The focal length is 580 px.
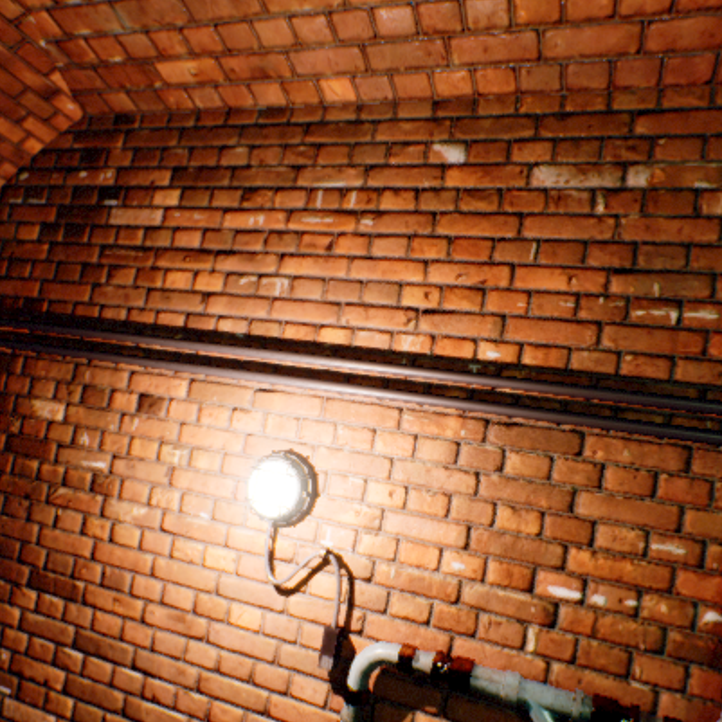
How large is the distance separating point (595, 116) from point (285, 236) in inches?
48.0

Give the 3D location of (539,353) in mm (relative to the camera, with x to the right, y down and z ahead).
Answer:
(609, -15, 1929)

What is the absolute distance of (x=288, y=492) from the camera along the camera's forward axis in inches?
80.6

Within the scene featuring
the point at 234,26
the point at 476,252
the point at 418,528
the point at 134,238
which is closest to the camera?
the point at 418,528

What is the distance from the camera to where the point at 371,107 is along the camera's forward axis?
95.1 inches

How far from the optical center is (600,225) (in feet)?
6.43

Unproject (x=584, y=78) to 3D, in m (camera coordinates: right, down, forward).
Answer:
(0.77, -0.94, 2.05)

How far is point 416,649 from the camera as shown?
1.77 m

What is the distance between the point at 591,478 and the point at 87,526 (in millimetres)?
2050

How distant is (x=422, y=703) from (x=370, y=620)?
318 mm

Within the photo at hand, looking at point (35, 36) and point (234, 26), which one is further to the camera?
point (35, 36)

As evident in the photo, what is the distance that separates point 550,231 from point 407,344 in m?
0.63

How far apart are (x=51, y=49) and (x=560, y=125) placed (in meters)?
2.12

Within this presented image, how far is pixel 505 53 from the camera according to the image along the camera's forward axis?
206 centimetres

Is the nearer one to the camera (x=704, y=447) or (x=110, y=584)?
(x=704, y=447)

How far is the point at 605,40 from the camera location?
1.92m

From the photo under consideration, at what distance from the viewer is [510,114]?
2.18 m

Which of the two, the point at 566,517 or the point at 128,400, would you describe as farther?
the point at 128,400

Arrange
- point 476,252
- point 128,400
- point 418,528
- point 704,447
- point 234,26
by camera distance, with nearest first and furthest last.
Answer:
point 704,447
point 418,528
point 476,252
point 234,26
point 128,400

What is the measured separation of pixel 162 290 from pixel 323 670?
1693 mm

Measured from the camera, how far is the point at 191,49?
2457 millimetres

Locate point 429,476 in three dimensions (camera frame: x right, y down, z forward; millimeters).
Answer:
(244, 411, 1965)

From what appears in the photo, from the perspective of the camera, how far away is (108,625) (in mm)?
2308
